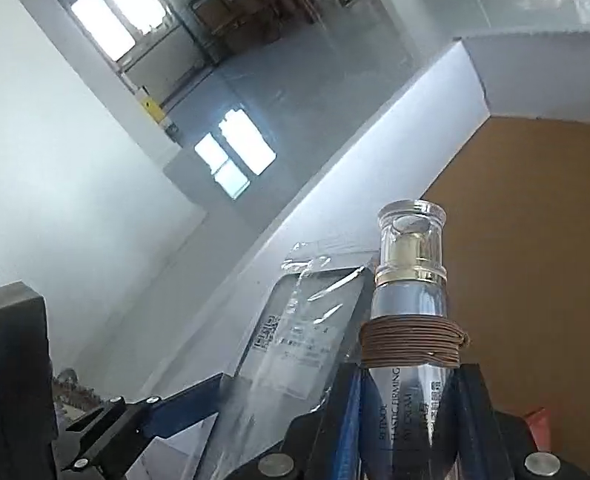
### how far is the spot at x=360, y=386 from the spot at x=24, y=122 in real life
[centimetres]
approx. 193 cm

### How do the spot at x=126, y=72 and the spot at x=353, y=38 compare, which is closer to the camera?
the spot at x=353, y=38

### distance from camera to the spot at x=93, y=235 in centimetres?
approx. 186 cm

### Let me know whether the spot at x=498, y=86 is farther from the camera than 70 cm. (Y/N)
N

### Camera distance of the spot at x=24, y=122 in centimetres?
approx. 158 cm

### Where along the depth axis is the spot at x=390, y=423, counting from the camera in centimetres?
approx. 10 cm

